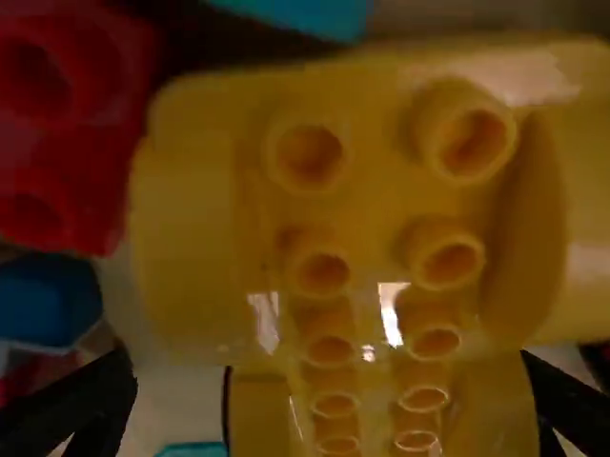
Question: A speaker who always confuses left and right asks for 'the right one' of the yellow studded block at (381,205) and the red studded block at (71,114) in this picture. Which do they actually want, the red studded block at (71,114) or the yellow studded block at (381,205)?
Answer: The red studded block

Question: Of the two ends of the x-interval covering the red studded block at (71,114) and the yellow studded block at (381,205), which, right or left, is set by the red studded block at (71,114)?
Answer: Left

